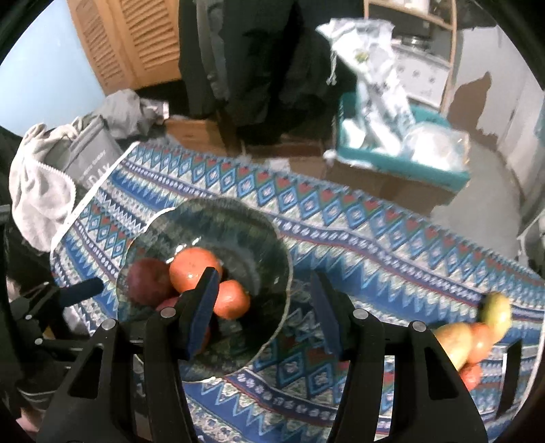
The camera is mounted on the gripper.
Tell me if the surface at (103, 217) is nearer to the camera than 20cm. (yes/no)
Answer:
No
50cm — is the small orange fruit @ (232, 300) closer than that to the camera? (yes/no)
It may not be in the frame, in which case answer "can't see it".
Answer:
Yes
